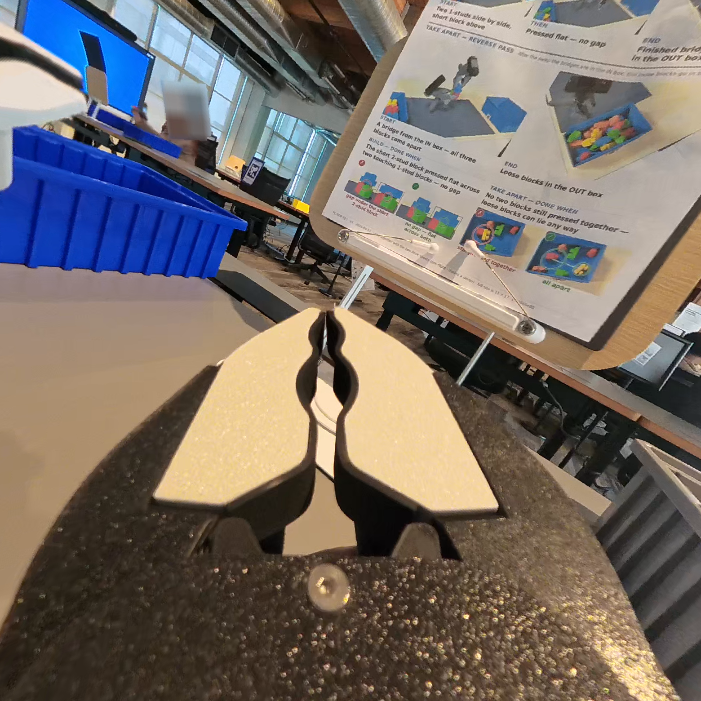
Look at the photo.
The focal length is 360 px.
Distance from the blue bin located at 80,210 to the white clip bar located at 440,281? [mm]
360

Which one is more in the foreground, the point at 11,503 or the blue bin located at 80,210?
point at 11,503

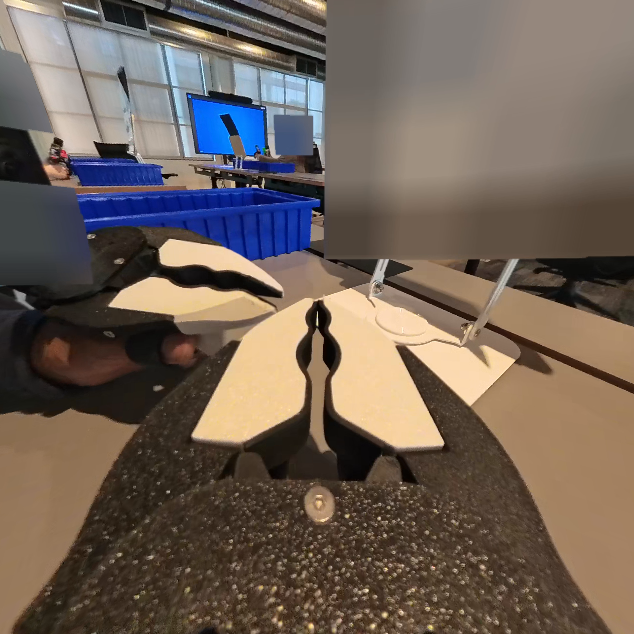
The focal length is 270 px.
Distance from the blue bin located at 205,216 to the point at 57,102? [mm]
7041

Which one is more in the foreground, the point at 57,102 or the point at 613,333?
point at 613,333

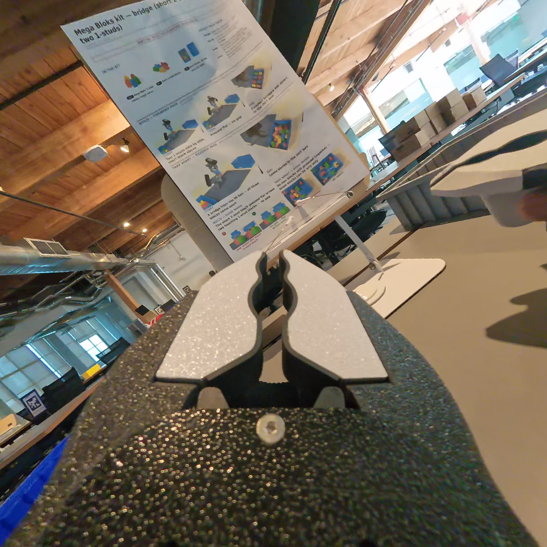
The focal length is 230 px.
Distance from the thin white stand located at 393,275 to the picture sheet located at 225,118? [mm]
400

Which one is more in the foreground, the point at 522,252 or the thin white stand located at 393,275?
point at 522,252

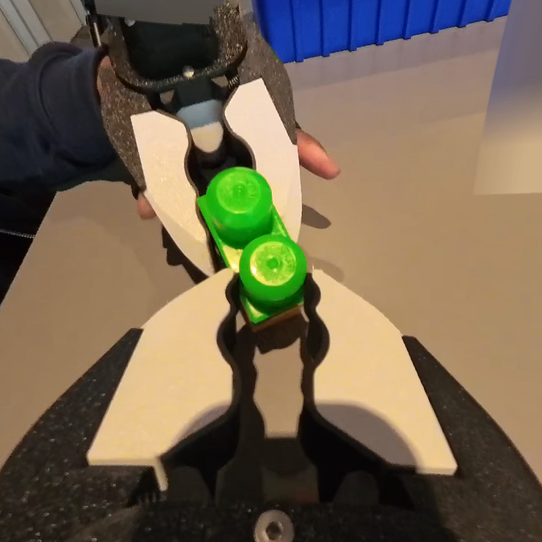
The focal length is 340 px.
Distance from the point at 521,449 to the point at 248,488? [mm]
121

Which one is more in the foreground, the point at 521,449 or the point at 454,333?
point at 521,449

